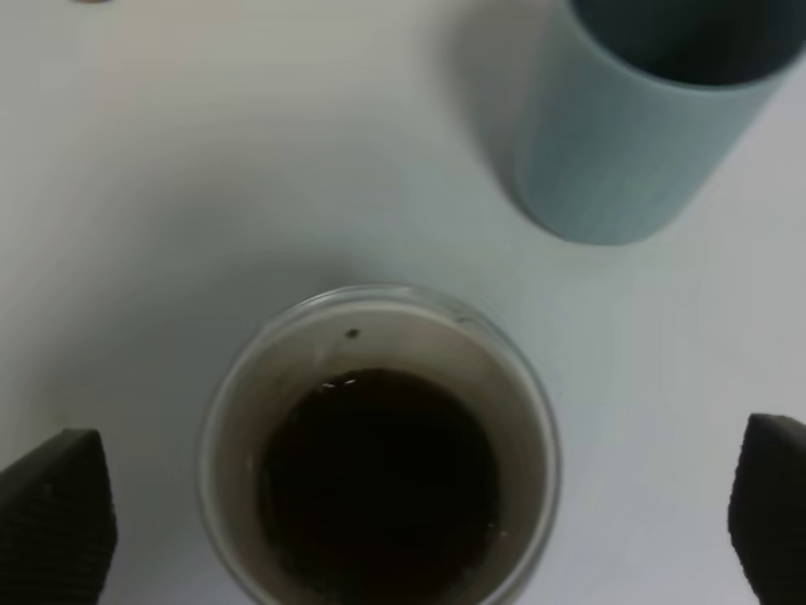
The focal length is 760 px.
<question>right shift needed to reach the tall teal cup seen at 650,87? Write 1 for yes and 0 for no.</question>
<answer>1</answer>
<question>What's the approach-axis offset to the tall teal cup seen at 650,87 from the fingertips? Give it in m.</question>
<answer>0.065 m</answer>
